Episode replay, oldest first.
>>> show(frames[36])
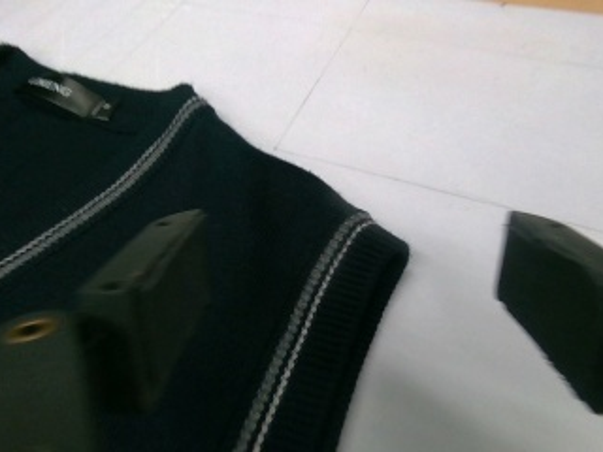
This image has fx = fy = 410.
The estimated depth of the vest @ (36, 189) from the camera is 183 millimetres.
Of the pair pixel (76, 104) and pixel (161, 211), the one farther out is pixel (76, 104).
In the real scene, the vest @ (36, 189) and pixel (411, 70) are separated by 188 millimetres, point to point.
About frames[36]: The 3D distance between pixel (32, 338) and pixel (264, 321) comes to 82 millimetres.
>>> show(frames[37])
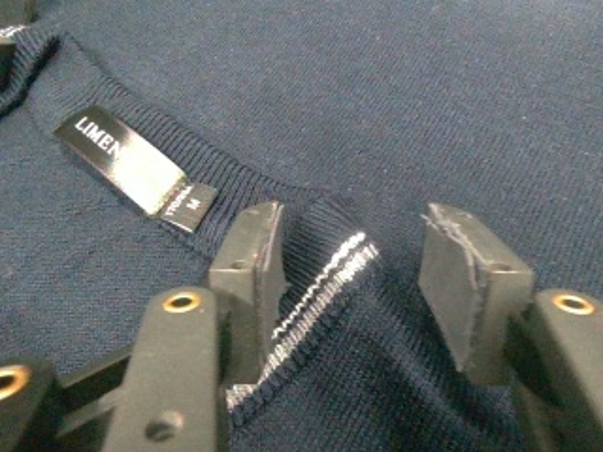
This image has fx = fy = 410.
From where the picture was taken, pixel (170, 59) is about 152 millimetres away.
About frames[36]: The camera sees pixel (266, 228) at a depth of 158 millimetres.
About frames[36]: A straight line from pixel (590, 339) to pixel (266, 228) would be 112 millimetres long.
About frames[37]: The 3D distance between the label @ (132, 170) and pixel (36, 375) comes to 65 millimetres.
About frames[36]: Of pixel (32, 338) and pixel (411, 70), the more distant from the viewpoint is pixel (411, 70).
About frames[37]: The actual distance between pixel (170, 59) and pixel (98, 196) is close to 64 millimetres.
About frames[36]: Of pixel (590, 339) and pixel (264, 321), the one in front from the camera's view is pixel (590, 339).
